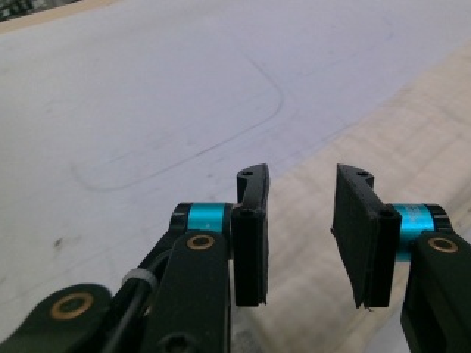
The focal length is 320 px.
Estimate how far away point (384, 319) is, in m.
0.13
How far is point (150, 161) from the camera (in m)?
0.19
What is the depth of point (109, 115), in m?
0.22
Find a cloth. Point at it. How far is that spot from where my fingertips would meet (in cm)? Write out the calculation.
Where the fingertips would meet: pixel (298, 197), depth ~ 11.4 cm
Cloth: pixel (446, 137), depth ~ 20.2 cm
Ahead = object depth - fingertip depth = 20.2 - 11.4 = 8.8 cm
Right of the fingertips ~ 10.2 cm
Down from the fingertips ~ -3.2 cm
Straight-line distance = sqrt(ahead**2 + right**2 + down**2) = sqrt(8.8**2 + 10.2**2 + (-3.2)**2) = 13.8 cm
